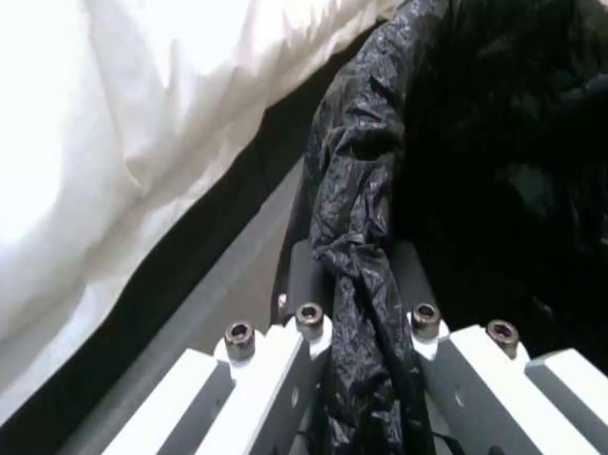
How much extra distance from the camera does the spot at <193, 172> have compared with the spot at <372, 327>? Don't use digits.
eleven inches

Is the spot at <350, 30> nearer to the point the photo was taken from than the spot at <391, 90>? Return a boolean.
false

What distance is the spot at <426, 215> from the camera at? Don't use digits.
seven inches

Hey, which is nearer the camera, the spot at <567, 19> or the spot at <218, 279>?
the spot at <567, 19>

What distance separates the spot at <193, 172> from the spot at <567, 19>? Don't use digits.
thirteen inches

